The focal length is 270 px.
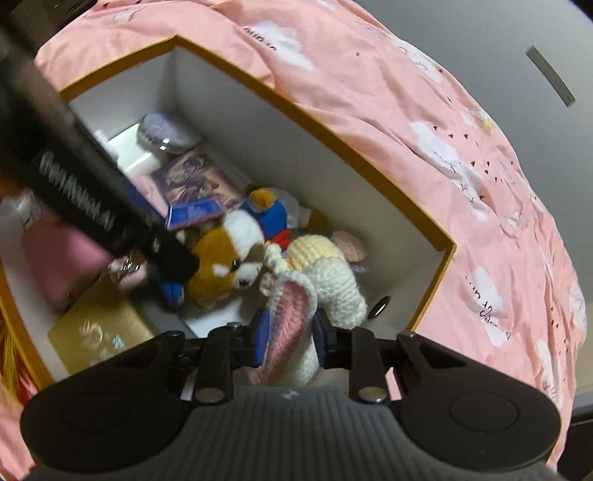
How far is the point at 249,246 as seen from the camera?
17.9 centimetres

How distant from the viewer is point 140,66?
0.621ft

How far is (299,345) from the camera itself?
0.495ft

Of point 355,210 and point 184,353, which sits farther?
point 355,210

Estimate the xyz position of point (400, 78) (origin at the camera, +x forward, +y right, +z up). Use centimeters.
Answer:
(41.2, 19.9, 31.2)

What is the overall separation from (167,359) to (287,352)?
91 millimetres

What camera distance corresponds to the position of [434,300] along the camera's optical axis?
254 millimetres

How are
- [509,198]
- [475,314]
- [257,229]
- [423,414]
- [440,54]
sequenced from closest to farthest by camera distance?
[423,414] → [257,229] → [475,314] → [509,198] → [440,54]

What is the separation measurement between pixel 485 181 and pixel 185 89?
55.8 centimetres

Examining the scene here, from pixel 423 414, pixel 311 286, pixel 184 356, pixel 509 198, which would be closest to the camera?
pixel 423 414

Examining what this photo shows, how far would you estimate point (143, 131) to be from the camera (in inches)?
8.96

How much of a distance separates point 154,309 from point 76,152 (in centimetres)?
14.3

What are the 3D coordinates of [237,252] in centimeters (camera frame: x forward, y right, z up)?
(17.2, -3.4, -0.3)

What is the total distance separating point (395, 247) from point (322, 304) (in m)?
0.069

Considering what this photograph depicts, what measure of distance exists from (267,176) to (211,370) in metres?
0.201

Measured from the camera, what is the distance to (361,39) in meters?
0.387

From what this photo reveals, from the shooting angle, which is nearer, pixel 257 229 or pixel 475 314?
pixel 257 229

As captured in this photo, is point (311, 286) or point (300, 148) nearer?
point (311, 286)

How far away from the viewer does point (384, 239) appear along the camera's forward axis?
0.189 metres

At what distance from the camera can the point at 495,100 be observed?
1.251m

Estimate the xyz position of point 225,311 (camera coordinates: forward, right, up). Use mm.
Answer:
(204, -51, -48)

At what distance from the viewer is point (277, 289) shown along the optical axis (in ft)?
0.503

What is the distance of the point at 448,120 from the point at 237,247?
1.802 ft
